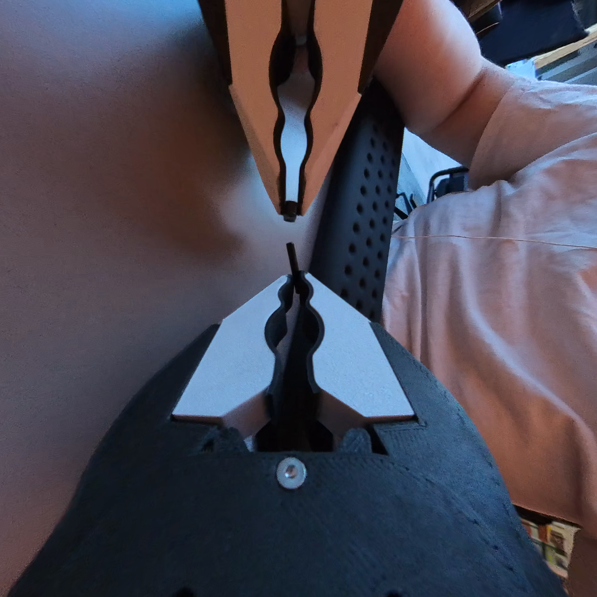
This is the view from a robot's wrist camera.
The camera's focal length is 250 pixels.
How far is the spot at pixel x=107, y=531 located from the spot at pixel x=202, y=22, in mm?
About 228 mm.

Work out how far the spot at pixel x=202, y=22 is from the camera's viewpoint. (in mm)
About 147 mm.

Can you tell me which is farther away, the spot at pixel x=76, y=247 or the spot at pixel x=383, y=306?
The spot at pixel x=383, y=306.

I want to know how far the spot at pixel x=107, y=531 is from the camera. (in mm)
About 43 mm.

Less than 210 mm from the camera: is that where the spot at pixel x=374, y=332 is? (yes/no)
Yes.

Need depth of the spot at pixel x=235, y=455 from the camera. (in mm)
About 53 mm.

